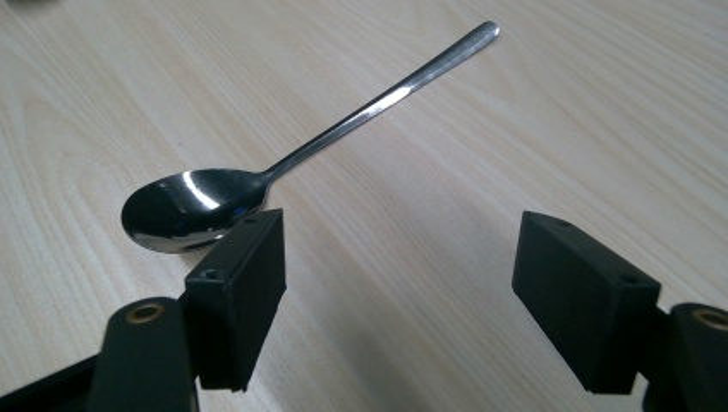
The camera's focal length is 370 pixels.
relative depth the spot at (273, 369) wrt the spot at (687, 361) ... 7cm
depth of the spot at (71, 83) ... 17cm
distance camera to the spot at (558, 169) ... 16cm
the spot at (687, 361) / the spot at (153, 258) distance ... 16cm
